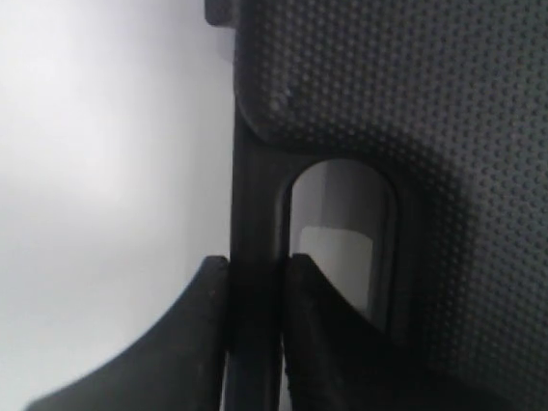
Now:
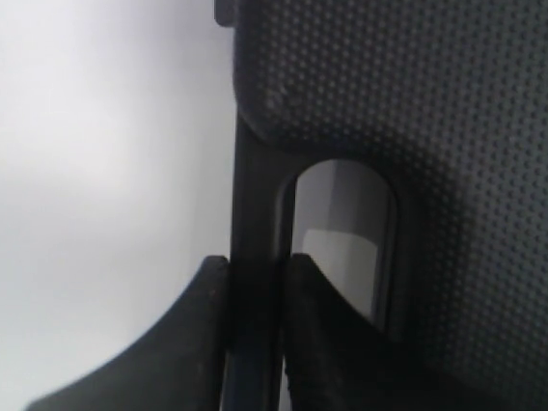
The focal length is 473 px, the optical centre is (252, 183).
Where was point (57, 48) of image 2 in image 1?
out of view
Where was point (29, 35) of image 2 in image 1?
out of view
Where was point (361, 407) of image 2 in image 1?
on the gripper
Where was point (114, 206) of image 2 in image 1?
out of view
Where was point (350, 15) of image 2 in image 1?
moved
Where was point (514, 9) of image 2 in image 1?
moved
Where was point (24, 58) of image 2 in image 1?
out of view
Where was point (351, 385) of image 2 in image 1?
on the gripper
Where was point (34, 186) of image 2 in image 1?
out of view
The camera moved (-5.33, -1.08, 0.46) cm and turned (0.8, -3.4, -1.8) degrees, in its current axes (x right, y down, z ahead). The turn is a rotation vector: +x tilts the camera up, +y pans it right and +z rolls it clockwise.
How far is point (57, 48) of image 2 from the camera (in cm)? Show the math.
Same point in image 1: out of view, so can't triangulate
Depth by eye: about 16.4 cm
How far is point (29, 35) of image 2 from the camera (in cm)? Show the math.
Same point in image 1: out of view, so can't triangulate
Depth by eye: about 16.5 cm
